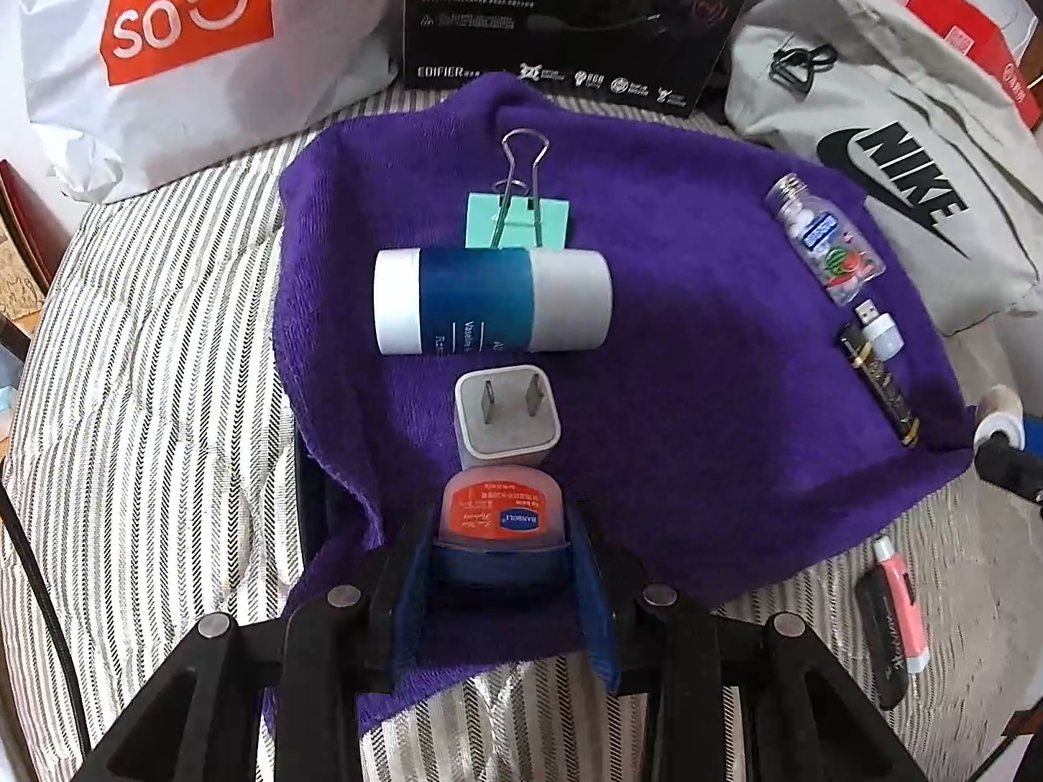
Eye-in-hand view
Question: In image coordinates where y increases downward, which object has the smaller y value: the binder clip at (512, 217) or the charger plug? Answer in JSON.
Answer: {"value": "the binder clip"}

Question: If the robot kept only the left half of the image, would the part of the purple towel at (731, 447) still be visible? Answer in JSON.
Answer: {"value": "no"}

